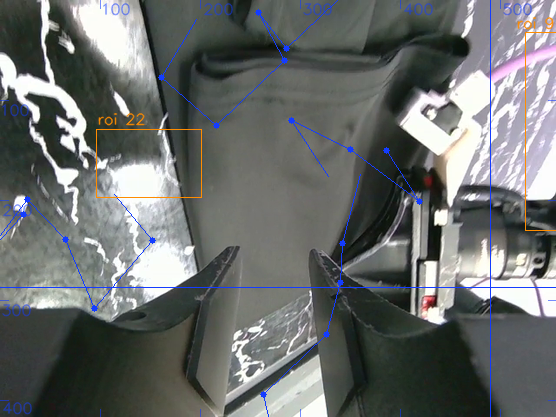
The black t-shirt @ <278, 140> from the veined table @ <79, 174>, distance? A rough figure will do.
about 11 cm

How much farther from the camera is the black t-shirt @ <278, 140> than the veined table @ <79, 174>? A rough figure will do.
about 5 cm

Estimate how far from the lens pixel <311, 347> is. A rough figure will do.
about 39 cm

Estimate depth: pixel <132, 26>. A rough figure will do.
about 13 cm

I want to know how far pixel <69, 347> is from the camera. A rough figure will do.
about 3 cm

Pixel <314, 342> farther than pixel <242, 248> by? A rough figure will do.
about 16 cm

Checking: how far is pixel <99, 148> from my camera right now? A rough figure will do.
about 15 cm

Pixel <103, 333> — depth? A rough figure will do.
about 4 cm

